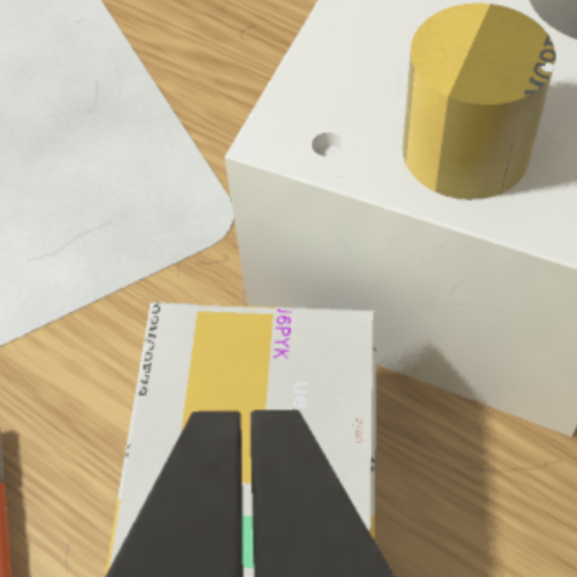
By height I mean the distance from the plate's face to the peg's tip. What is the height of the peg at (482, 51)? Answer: 2.6 centimetres
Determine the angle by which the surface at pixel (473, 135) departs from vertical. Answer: 0°
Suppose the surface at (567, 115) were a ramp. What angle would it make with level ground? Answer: 0°
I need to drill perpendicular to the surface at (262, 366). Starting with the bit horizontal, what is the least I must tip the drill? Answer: 90°
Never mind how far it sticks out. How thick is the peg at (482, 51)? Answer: 2.4 centimetres
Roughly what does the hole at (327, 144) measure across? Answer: 0.6 centimetres
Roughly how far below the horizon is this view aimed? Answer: 59°
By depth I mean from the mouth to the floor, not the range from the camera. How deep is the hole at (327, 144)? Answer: 0.4 centimetres
